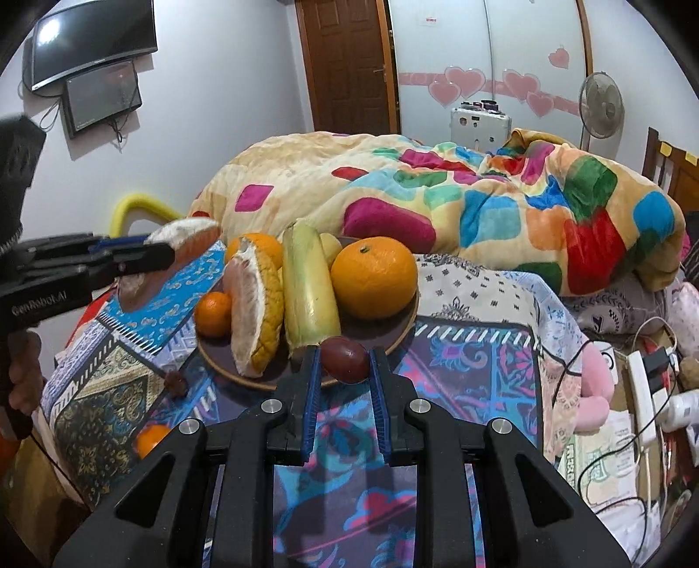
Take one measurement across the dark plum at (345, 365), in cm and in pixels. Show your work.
True size ≈ 2.0 cm
Opposite edges: (345, 337), (345, 383)
Apparent size = 383 - 337 = 46 px
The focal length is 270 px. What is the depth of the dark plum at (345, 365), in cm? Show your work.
Depth = focal length × true size / apparent size = 270 × 2.0 / 46 = 11.7 cm
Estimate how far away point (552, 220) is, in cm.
36.5
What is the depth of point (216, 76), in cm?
121.4
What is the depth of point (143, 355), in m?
0.21
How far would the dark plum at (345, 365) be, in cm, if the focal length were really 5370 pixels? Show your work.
Depth = focal length × true size / apparent size = 5370 × 2.0 / 46 = 233.5 cm
